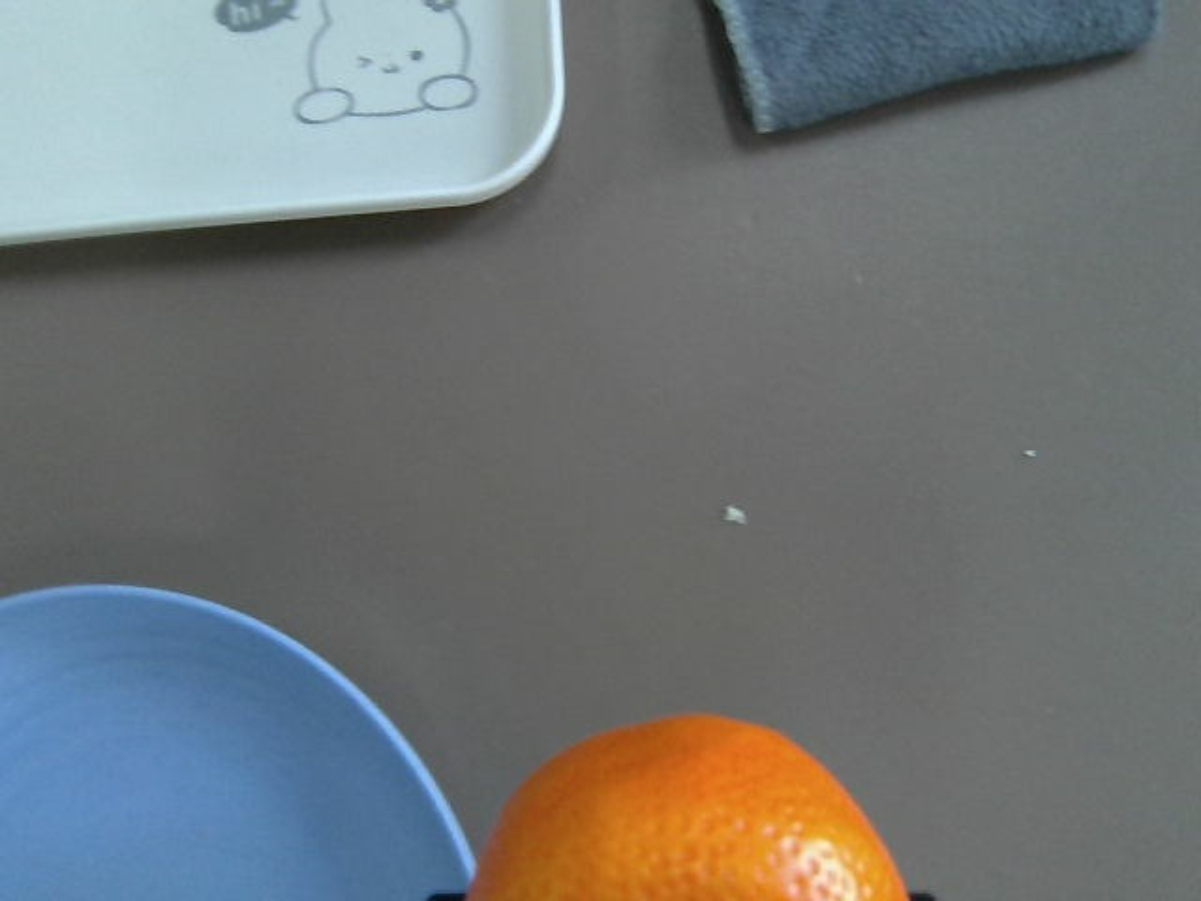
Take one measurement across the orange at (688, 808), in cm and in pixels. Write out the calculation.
Actual size ≈ 5.4 cm
Edges: (505, 808), (858, 808)
Apparent size = 858 - 505 = 353 px
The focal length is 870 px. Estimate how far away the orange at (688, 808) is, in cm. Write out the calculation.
Depth = focal length · actual size / apparent size = 870 · 5.4 / 353 = 13.3 cm
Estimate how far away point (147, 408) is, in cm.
27.5
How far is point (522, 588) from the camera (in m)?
0.254
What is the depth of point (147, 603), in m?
0.238
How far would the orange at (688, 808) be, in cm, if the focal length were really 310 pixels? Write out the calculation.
Depth = focal length · actual size / apparent size = 310 · 5.4 / 353 = 4.7 cm
